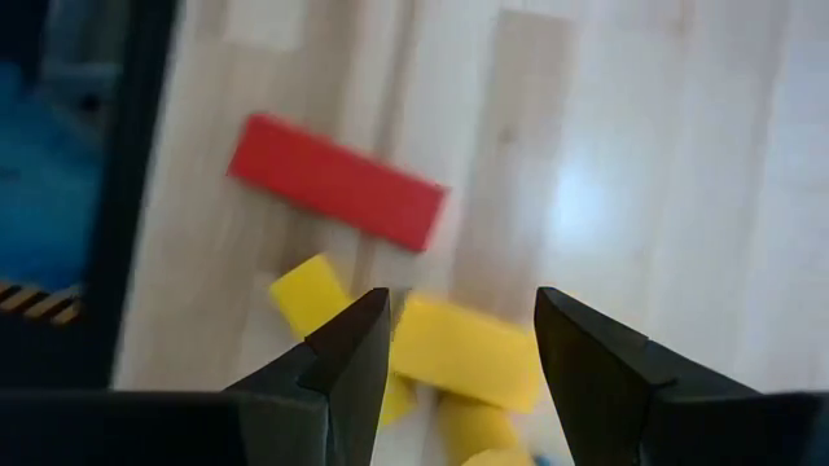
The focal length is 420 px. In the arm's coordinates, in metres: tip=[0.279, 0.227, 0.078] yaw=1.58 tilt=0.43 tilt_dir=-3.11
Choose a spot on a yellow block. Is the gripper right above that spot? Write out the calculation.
Yellow block: at (461, 351)
Spot straight below the gripper: (447, 288)
Offset right in the image ≈ 0.005 m
Offset up in the image ≈ -0.022 m
Image right, in the arm's axes = (cos(yaw), sin(yaw)) = (cos(1.58), sin(1.58)) = (-0.009, 1.000)
Image up, in the arm's axes = (-sin(yaw), cos(yaw)) = (-1.000, -0.009)
Move = offset right × image right + offset up × image up = 0.005 × (-0.009, 1.000) + (-0.022) × (-1.000, -0.009) = (0.022, 0.005) m
New position = tip + move = (0.279, 0.227) + (0.022, 0.005) = (0.301, 0.232) m
Distance to move = √(0.022² + 0.005²) = 0.023 m
Lined up (within 0.02 m)? 0.023 ≥ 0.02, so no
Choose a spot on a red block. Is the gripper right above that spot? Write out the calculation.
Red block: at (289, 161)
Spot straight below the gripper: (447, 288)
Offset right in the image ≈ -0.066 m
Offset up in the image ≈ 0.054 m
Image right, in the arm's axes = (cos(yaw), sin(yaw)) = (cos(1.58), sin(1.58)) = (-0.009, 1.000)
Image up, in the arm's axes = (-sin(yaw), cos(yaw)) = (-1.000, -0.009)
Move = offset right × image right + offset up × image up = -0.066 × (-0.009, 1.000) + 0.054 × (-1.000, -0.009) = (-0.053, -0.066) m
New position = tip + move = (0.279, 0.227) + (-0.053, -0.066) = (0.226, 0.161) m
Distance to move = √((-0.053)² + (-0.066)²) = 0.085 m
Lined up (within 0.02 m)? 0.085 ≥ 0.02, so no
